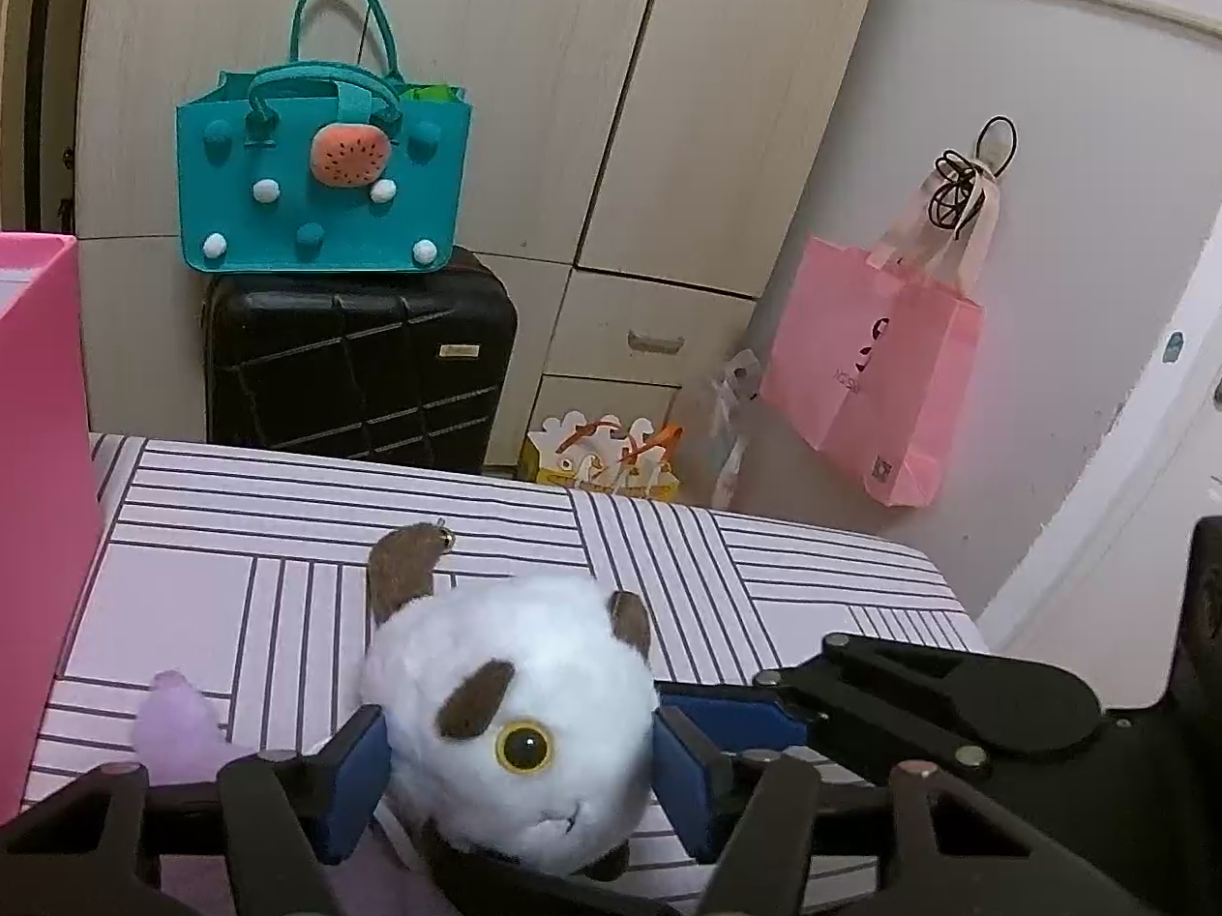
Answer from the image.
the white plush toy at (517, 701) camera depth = 14 centimeters
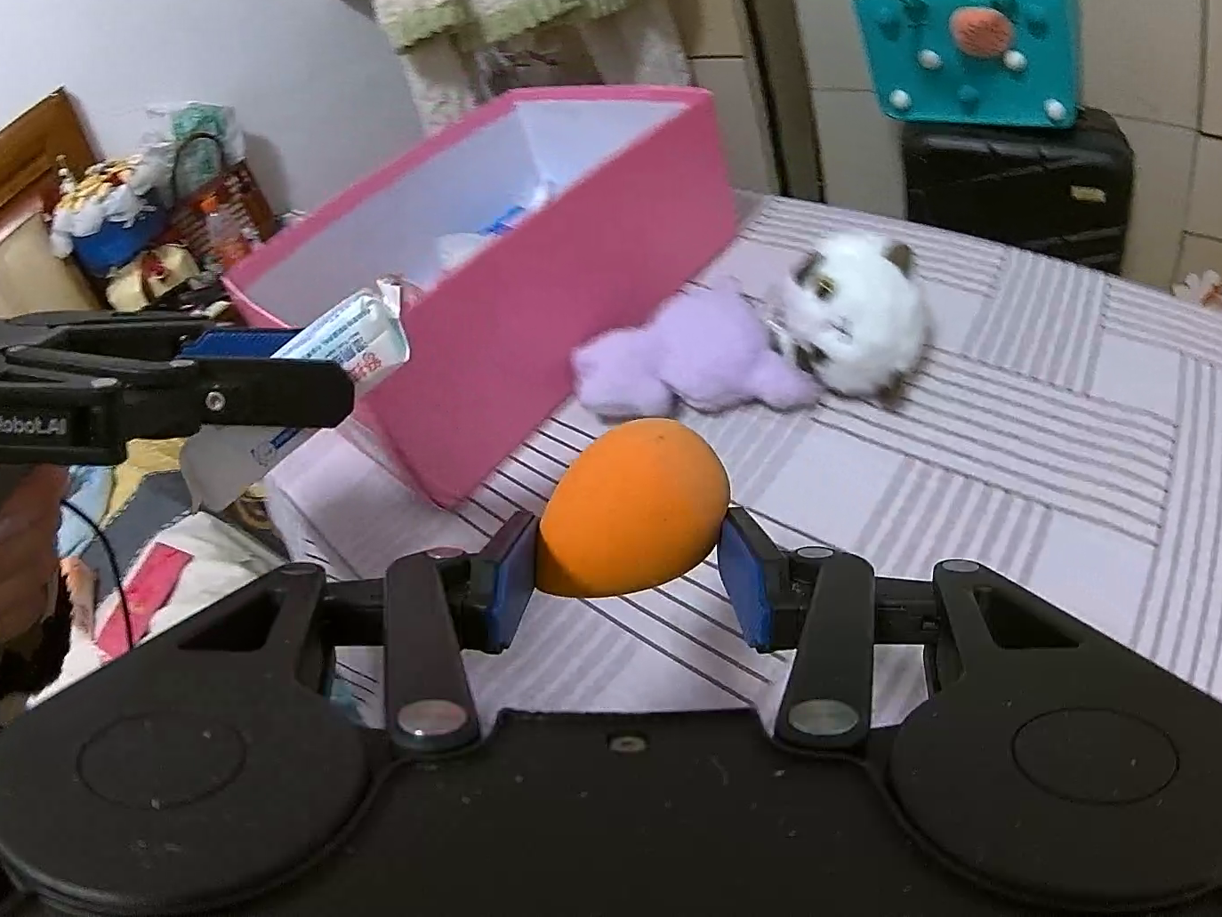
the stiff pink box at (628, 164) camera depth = 35 centimeters
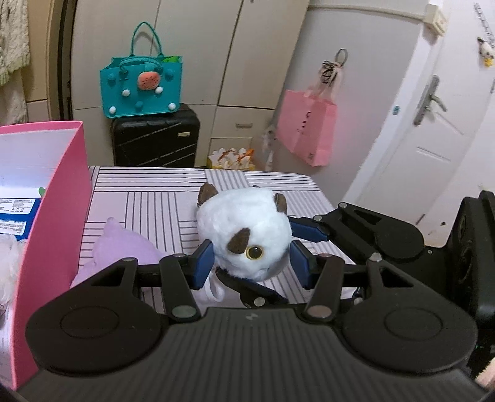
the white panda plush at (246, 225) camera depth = 14 centimeters
